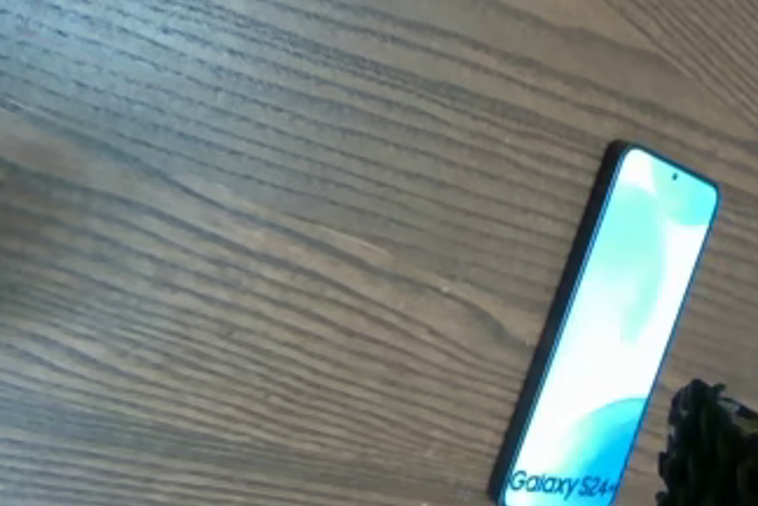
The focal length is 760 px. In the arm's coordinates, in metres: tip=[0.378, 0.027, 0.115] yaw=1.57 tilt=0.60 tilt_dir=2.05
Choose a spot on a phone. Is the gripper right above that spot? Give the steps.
Phone: at (651, 214)
Where the gripper would land: (70, 209)
Gap right in the image ≈ 0.232 m
Gap up in the image ≈ -0.030 m
Image right, in the arm's axes = (cos(yaw), sin(yaw)) = (cos(1.57), sin(1.57)) = (0.001, 1.000)
Image up, in the arm's axes = (-sin(yaw), cos(yaw)) = (-1.000, 0.001)
Move = gap right × image right + gap up × image up = 0.232 × (0.001, 1.000) + (-0.030) × (-1.000, 0.001) = (0.030, 0.232) m
Target = tip + move = (0.378, 0.027) + (0.030, 0.232) = (0.408, 0.259) m
Distance to move = √(0.030² + 0.232²) = 0.234 m
Lined up (within 0.02 m)? 0.234 ≥ 0.02, so no
